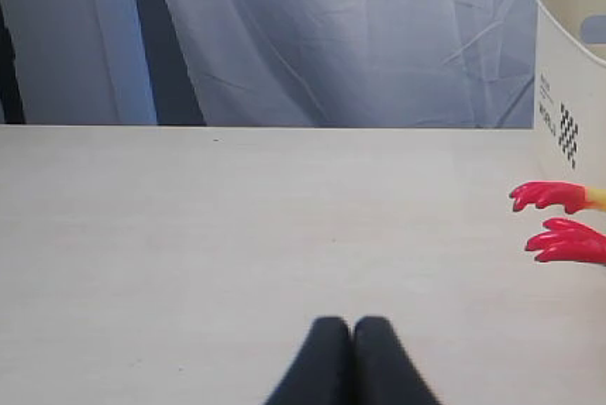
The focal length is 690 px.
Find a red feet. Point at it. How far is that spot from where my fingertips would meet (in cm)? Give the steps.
Where the fingertips would meet: at (356, 365), depth ≈ 12.0 cm
Red feet: at (568, 240), depth ≈ 35.3 cm
Ahead = object depth − fingertip depth = 35.3 − 12.0 = 23.3 cm
Right of the fingertips ≈ 11.1 cm
Down from the fingertips ≈ -0.1 cm
Distance = √(ahead² + right² + down²) = √(23.3² + 11.1² + (-0.1)²) = 25.8 cm
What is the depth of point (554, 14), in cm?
59.7
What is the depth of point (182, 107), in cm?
104.7
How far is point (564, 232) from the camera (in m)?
0.357
